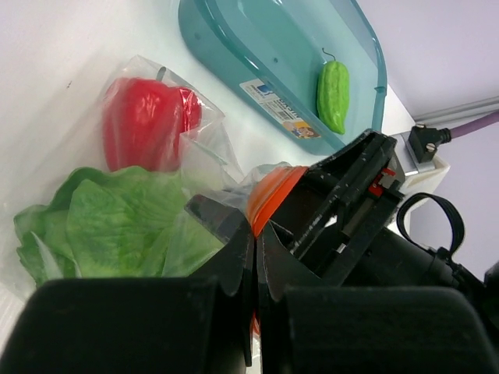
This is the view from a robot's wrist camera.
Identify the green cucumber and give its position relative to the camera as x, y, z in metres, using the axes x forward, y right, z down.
(0.479, 0.126, -0.158)
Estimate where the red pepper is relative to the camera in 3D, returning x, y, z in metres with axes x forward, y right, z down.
(0.232, -0.082, -0.056)
